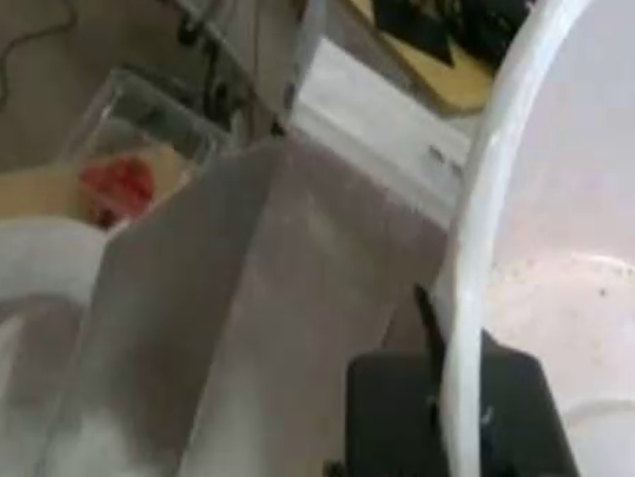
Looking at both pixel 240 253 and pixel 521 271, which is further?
pixel 240 253

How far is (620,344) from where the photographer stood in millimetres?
215

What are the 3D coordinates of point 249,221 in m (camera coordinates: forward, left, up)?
(0.332, 0.032, 0.005)

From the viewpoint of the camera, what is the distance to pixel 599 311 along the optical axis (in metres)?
0.218

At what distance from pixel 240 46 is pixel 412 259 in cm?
144.3

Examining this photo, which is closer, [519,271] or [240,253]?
[519,271]

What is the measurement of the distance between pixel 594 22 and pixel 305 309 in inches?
7.65

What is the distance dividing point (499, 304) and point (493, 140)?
0.281 ft

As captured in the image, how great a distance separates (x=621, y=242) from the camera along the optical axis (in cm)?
22.4

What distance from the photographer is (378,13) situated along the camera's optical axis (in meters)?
1.349

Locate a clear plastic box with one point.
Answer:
(138, 137)

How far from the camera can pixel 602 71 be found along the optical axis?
7.38 inches

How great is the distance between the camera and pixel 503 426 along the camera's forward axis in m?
0.114

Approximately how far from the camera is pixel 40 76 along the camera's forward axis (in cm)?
204.6

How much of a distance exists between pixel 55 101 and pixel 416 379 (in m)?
2.044

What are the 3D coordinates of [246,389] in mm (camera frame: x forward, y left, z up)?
(364, 38, -62)

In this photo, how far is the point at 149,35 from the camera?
2430 mm
